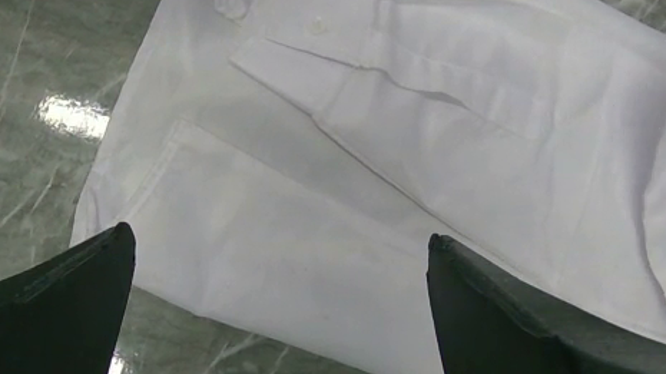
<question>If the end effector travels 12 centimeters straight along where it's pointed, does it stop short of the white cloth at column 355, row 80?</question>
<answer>yes</answer>
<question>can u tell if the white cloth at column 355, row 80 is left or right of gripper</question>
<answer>right</answer>
